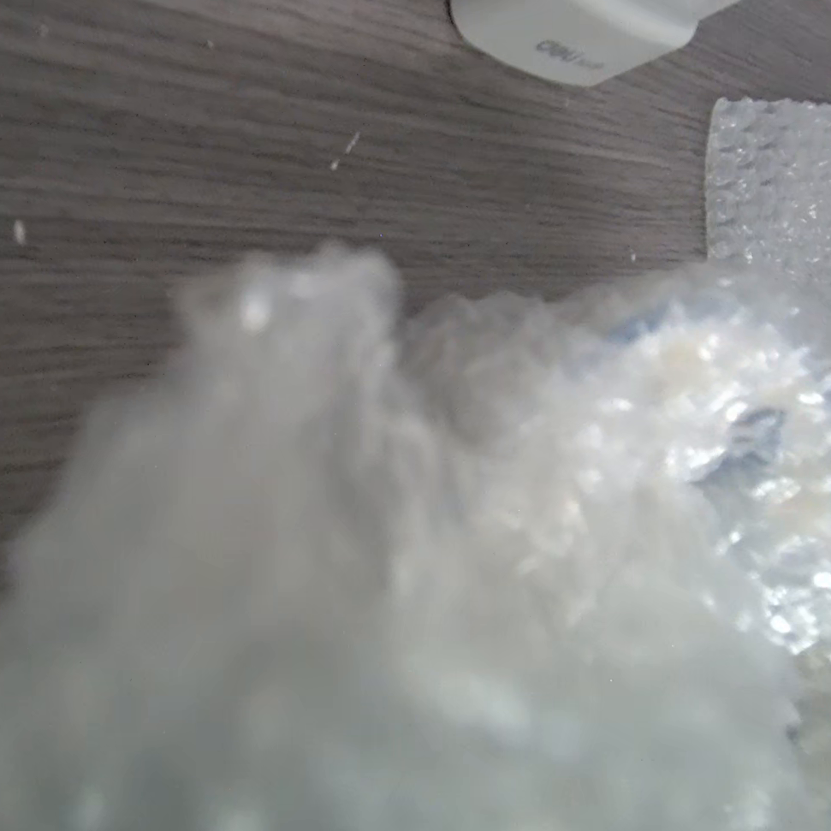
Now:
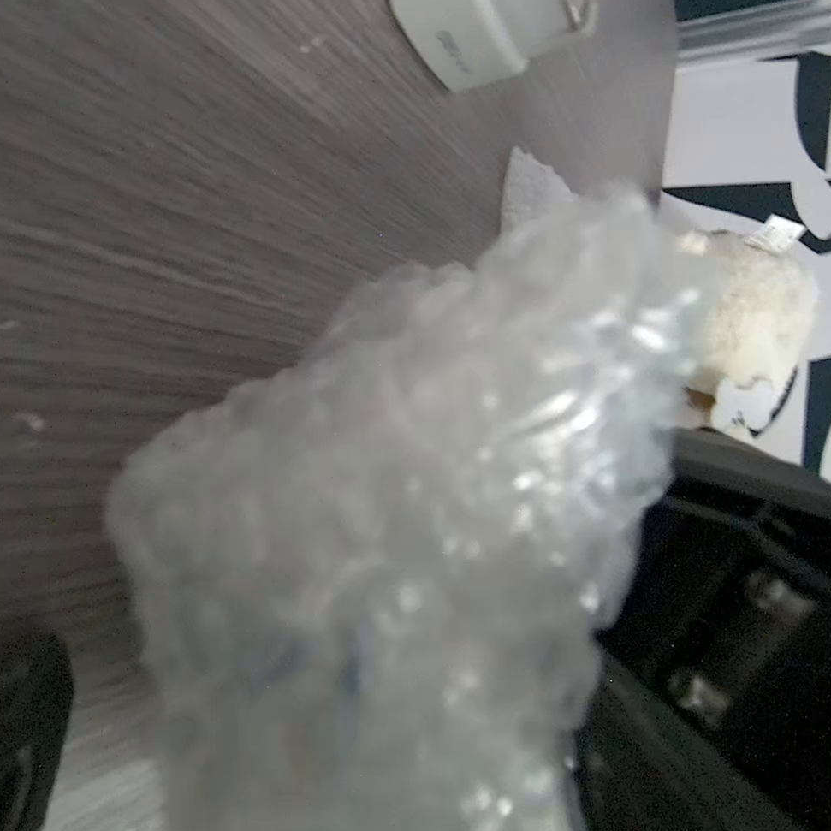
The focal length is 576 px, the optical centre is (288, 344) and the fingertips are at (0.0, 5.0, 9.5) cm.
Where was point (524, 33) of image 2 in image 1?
[676, 0]
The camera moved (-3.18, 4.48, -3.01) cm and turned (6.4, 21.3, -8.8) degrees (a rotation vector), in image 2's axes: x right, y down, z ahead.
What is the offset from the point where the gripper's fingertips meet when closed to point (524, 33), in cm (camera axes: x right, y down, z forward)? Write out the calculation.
Same point in image 1: (676, 0)
Lens distortion: small
Without the rotation = (676, 0) rotated by (-6.4, -21.3, 8.8) degrees = (439, 163)
Shift in y = 163 - 33 = 130 px
Pixels from centre = 163 - 344 = -181 px
Depth = (focal length * move down - pixels from centre * move ahead) / shift = (576 * 4.48 - (-181) * (-3.01)) / 130 = (2580.48 - 544.81) / 130 = 2035.67 / 130 = 15.7 cm
Right of the camera ~ 6.4 cm
Down from the camera ~ -7.9 cm
From the fingertips = (right, down, depth) - fingertips = (6.4, -7.9, 15.7) - (0.0, 5.0, 9.5) = (6.4, -12.9, 6.2) cm
Is that point where the fingertips would close? no
